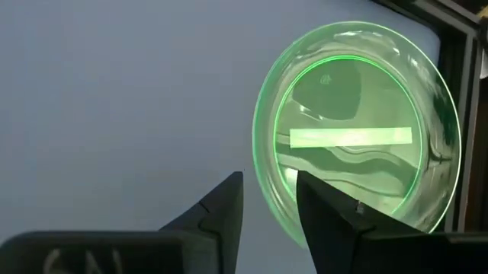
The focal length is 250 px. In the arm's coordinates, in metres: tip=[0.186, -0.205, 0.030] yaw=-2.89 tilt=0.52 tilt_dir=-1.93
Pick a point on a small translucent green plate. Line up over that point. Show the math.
Small translucent green plate: pixel (358, 133)
Spot straight below the gripper: (243, 173)
Offset right in the picture ~ 0.084 m
Offset up in the picture ~ 0.025 m
Picture right, in the arm's axes = (cos(yaw), sin(yaw)) = (cos(-2.89), sin(-2.89)) = (-0.969, -0.249)
Picture up, in the arm's axes = (-sin(yaw), cos(yaw)) = (0.249, -0.969)
Move = offset right * picture right + offset up * picture up = 0.084 * (-0.969, -0.249) + 0.025 * (0.249, -0.969) = (-0.075, -0.045) m
Target = tip + move = (0.186, -0.205) + (-0.075, -0.045) = (0.111, -0.250) m
Distance to move = sqrt((-0.075)**2 + (-0.045)**2) = 0.087 m
Lined up already (within 0.02 m)? 0.087 >= 0.02, so no
